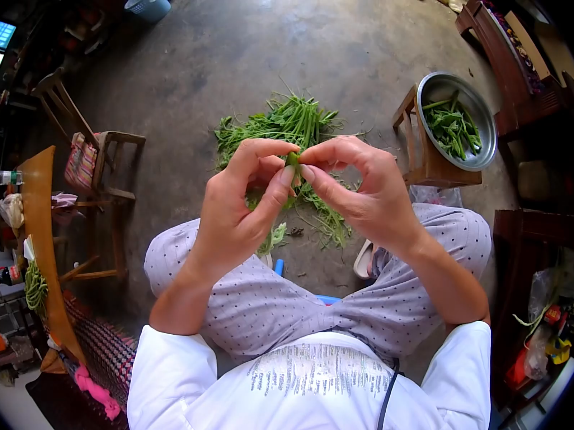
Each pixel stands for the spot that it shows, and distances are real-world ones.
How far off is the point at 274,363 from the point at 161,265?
0.737ft

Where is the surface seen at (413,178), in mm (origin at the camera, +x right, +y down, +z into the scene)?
(383, -108, 581)

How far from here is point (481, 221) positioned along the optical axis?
0.825 ft

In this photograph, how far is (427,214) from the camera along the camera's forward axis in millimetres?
446

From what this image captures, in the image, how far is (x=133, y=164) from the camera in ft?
3.05

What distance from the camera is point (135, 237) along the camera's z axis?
97.6 cm

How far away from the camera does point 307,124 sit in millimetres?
716

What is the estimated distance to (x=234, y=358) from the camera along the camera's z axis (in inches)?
16.42

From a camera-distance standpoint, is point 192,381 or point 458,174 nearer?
point 192,381

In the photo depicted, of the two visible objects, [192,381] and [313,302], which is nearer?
[192,381]

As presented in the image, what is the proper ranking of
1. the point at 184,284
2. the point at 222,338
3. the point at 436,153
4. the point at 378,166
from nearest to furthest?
the point at 378,166, the point at 184,284, the point at 222,338, the point at 436,153

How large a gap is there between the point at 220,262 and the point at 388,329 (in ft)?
1.15

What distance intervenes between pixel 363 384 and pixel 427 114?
1.895 ft

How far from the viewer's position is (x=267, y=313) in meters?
0.41

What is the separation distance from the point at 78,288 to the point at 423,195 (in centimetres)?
200.8

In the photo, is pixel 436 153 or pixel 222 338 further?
pixel 436 153

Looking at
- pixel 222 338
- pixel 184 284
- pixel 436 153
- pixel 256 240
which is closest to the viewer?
pixel 256 240

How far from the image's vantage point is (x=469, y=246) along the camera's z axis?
24.3cm

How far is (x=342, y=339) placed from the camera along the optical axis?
1.242ft

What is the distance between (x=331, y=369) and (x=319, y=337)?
0.464 ft

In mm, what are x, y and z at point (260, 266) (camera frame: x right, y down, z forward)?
(-57, 115, 479)

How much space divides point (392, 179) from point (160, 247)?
337 millimetres

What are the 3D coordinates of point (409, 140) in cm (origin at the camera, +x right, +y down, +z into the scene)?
(38.1, -22.8, 57.9)
